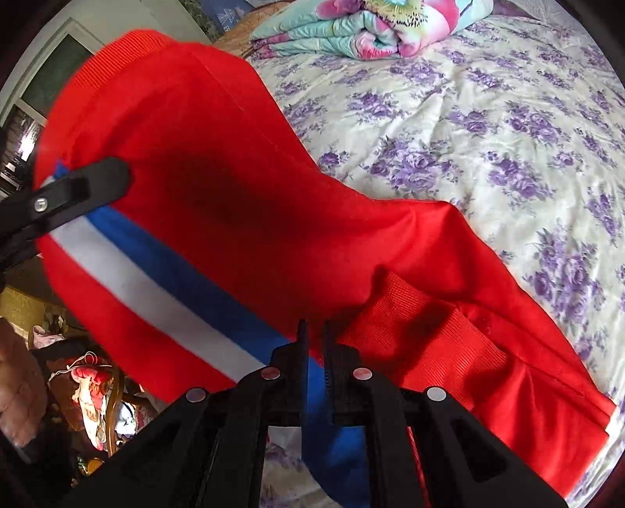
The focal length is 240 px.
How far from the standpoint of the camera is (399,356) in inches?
4.70

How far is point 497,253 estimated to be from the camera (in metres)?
0.13

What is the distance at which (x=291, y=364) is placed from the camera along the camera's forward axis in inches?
3.31

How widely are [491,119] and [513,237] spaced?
0.428 ft

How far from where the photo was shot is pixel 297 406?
6.6cm

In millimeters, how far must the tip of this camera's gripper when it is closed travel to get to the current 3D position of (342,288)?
30

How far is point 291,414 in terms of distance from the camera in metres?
0.07

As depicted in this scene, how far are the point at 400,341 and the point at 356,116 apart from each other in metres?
0.21

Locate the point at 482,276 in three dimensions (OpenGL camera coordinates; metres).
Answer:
(0.102, -0.006, -0.120)

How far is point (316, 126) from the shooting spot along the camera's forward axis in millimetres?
219

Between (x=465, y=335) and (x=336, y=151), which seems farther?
(x=336, y=151)

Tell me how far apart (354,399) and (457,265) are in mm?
109

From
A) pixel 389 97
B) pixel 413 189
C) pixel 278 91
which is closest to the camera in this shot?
pixel 413 189

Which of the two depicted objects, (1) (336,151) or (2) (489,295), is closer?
(2) (489,295)

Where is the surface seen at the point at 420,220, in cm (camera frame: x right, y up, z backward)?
(7.0, 3.0, -14.5)

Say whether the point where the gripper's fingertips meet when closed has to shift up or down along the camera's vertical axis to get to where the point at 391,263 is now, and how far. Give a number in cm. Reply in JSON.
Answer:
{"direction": "up", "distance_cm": 3.8}

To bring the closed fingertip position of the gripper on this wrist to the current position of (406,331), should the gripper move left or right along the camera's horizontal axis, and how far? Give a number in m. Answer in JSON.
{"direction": "right", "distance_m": 0.050}

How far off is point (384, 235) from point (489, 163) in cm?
12.0

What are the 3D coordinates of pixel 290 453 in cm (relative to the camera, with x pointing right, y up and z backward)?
(-1.7, -13.6, -13.6)

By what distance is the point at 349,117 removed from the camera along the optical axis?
20.6 cm

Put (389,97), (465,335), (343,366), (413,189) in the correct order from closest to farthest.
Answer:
(343,366), (465,335), (413,189), (389,97)

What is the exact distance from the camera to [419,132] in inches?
7.08

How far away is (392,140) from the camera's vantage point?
0.19 meters

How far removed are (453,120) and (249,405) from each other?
25.9 cm

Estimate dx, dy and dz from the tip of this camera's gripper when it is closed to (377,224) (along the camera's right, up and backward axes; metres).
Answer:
(0.036, 0.061, -0.009)

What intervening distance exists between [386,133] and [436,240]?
0.12m

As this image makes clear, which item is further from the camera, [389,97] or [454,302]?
[389,97]
